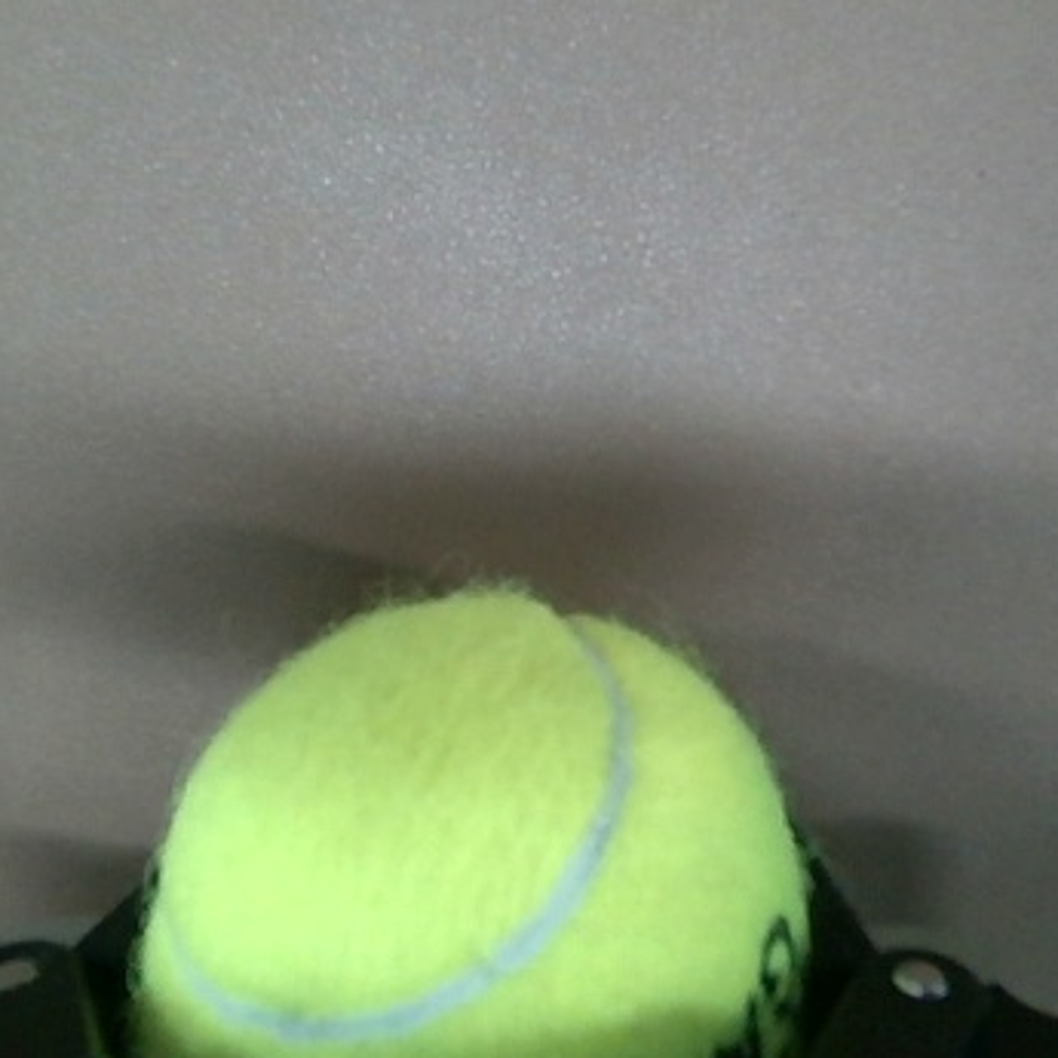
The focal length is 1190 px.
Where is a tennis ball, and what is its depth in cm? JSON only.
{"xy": [479, 890], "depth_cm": 9.8}
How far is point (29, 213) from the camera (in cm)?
15.1
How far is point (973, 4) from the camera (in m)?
0.16
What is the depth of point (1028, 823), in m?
0.16
